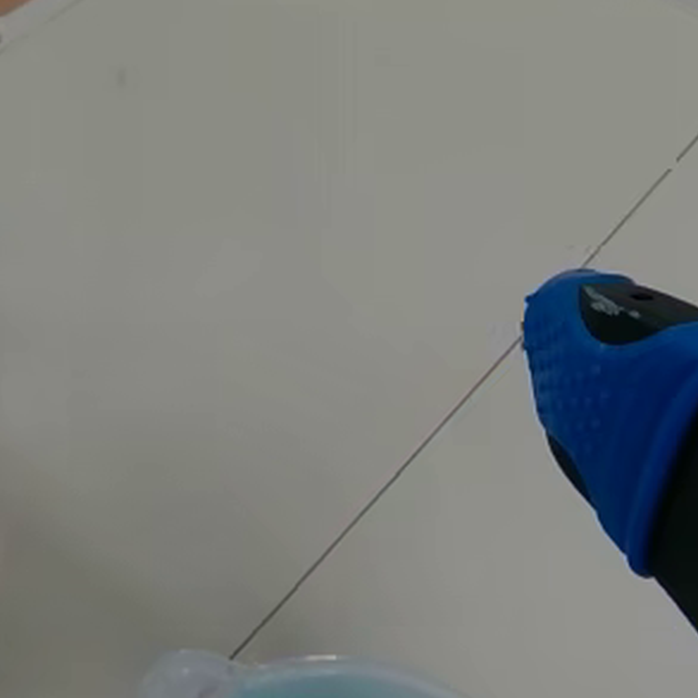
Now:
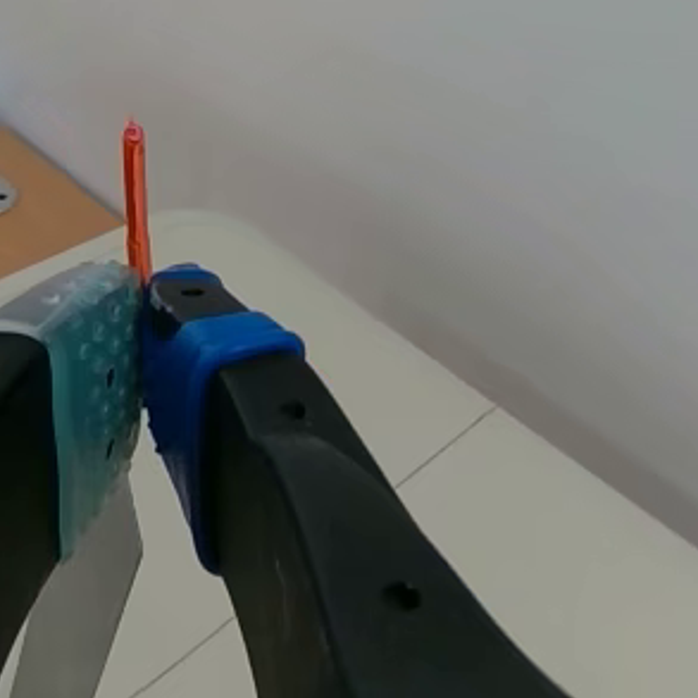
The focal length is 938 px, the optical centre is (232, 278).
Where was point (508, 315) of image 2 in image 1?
out of view
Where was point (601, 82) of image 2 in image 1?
out of view
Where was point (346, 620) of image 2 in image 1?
on the gripper
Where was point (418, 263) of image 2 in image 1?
out of view
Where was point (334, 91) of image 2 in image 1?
out of view
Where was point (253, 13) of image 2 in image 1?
out of view
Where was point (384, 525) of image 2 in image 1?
on the gripper
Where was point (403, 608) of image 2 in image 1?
on the gripper
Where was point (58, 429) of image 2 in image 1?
on the gripper
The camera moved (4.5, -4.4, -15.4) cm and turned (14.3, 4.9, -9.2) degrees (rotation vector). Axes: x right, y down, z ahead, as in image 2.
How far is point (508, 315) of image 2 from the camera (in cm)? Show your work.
Match in image 1: out of view, so can't triangulate
Estimated depth ≈ 72.5 cm
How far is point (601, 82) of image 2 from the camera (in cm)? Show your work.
Match in image 1: out of view, so can't triangulate
Estimated depth ≈ 59.8 cm
